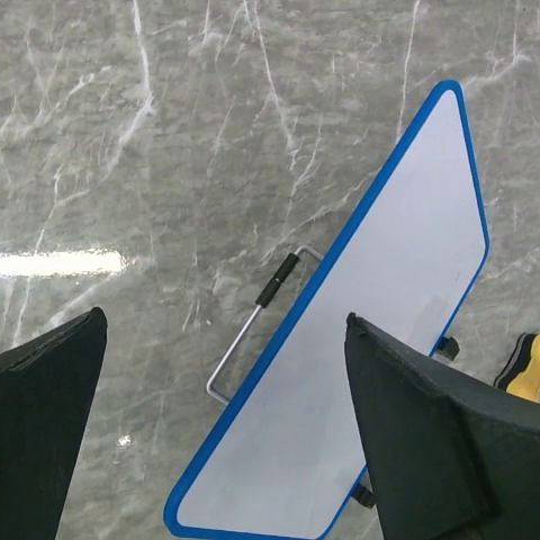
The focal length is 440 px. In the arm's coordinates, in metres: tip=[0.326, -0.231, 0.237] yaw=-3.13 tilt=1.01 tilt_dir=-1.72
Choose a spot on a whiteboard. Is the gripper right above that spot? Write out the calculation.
Whiteboard: at (273, 473)
Where the gripper would land: (171, 321)
Offset right in the image ≈ 0.056 m
Offset up in the image ≈ -0.090 m
Image right, in the arm's axes = (cos(yaw), sin(yaw)) = (cos(-3.13), sin(-3.13)) = (-1.000, -0.012)
Image up, in the arm's axes = (-sin(yaw), cos(yaw)) = (0.012, -1.000)
Move = offset right × image right + offset up × image up = 0.056 × (-1.000, -0.012) + (-0.090) × (0.012, -1.000) = (-0.057, 0.089) m
New position = tip + move = (0.326, -0.231) + (-0.057, 0.089) = (0.269, -0.142) m
Length of the move = √((-0.057)² + 0.089²) = 0.106 m
Lined up (within 0.02 m)? 0.106 ≥ 0.02, so no
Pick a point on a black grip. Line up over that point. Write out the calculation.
Black grip: at (286, 267)
Where the gripper would land: (171, 321)
Offset right in the image ≈ 0.099 m
Offset up in the image ≈ 0.048 m
Image right, in the arm's axes = (cos(yaw), sin(yaw)) = (cos(-3.13), sin(-3.13)) = (-1.000, -0.012)
Image up, in the arm's axes = (-sin(yaw), cos(yaw)) = (0.012, -1.000)
Move = offset right × image right + offset up × image up = 0.099 × (-1.000, -0.012) + 0.048 × (0.012, -1.000) = (-0.098, -0.049) m
New position = tip + move = (0.326, -0.231) + (-0.098, -0.049) = (0.228, -0.280) m
Length of the move = √((-0.098)² + (-0.049)²) = 0.110 m
Lined up already (within 0.02 m)? 0.110 ≥ 0.02, so no
